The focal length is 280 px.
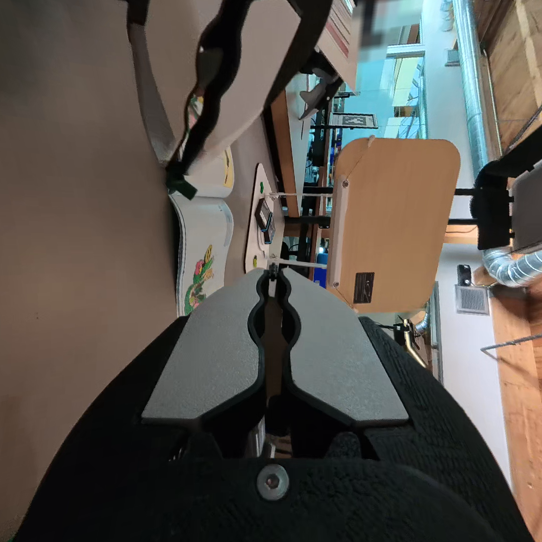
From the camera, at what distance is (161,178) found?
0.25 metres

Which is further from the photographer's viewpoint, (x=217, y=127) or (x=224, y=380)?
(x=217, y=127)

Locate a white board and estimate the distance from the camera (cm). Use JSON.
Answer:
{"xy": [256, 239], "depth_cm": 56.2}

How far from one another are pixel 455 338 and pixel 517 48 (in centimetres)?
447.7

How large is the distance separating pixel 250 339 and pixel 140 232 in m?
0.18

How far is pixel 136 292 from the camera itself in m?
0.22

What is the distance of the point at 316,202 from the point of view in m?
2.28

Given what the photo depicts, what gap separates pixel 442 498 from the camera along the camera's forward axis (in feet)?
0.15

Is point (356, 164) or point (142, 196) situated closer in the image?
point (142, 196)

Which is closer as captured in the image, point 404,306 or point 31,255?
point 31,255

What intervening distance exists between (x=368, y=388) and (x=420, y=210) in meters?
0.56

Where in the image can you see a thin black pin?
(272,275)

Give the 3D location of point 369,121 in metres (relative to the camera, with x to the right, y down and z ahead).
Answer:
(0.642, -0.961, 1.872)

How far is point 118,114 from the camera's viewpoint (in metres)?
0.20

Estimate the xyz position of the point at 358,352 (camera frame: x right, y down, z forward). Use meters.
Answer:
(0.026, 0.024, 0.080)

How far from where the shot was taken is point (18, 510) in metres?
0.14

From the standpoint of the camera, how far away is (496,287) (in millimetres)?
3736

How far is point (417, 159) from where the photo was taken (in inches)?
20.36

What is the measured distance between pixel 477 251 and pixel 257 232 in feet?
14.88
